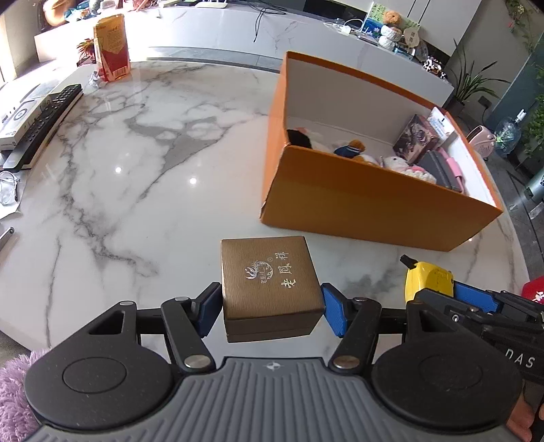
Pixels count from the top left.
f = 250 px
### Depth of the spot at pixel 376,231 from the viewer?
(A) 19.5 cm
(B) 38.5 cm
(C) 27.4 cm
(C) 27.4 cm

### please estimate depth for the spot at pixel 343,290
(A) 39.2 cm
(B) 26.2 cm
(B) 26.2 cm

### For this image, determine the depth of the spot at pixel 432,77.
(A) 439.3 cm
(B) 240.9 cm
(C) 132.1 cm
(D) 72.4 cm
(C) 132.1 cm

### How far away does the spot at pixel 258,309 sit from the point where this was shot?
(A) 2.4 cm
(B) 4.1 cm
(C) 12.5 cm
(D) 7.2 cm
(C) 12.5 cm

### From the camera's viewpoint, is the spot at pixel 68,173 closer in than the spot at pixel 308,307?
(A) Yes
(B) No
(B) No

